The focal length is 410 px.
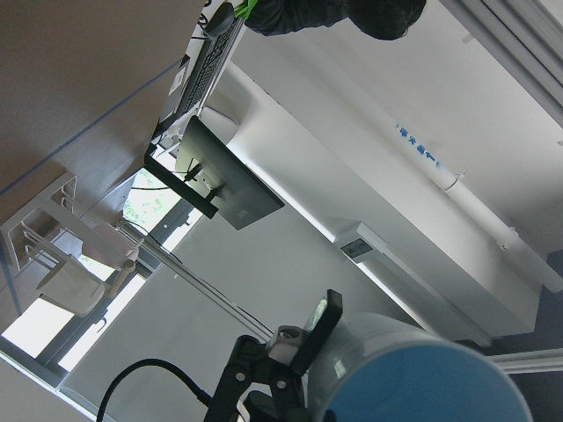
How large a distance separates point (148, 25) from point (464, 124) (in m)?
2.547

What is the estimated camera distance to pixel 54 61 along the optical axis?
40.1 centimetres

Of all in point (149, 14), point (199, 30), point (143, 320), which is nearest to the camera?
point (149, 14)

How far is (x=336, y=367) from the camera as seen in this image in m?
0.179

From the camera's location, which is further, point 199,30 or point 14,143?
point 199,30

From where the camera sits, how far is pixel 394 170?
2.580 meters

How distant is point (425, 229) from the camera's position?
8.335ft

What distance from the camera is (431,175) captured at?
2.578 m

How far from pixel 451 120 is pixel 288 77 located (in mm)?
1116

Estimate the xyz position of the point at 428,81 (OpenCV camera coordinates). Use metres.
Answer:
(0.921, -0.829, 2.565)

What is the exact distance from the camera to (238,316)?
140.5cm

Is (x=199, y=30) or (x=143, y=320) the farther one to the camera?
(x=143, y=320)

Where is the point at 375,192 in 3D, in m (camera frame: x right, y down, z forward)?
(0.565, -0.124, 2.479)

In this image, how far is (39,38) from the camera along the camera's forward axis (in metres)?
0.357

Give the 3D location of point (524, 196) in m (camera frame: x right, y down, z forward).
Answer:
(1.672, -0.117, 2.813)

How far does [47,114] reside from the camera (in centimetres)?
46.4

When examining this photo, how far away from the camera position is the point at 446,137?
109.46 inches

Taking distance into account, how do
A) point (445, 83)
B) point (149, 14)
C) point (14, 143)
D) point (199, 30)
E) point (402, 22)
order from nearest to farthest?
point (14, 143), point (149, 14), point (199, 30), point (402, 22), point (445, 83)

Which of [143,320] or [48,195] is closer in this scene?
[48,195]

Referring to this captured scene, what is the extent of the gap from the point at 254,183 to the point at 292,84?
1.569 metres

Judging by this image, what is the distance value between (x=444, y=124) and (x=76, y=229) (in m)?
2.595

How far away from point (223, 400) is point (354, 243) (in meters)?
2.637

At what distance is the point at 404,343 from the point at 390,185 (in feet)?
8.042
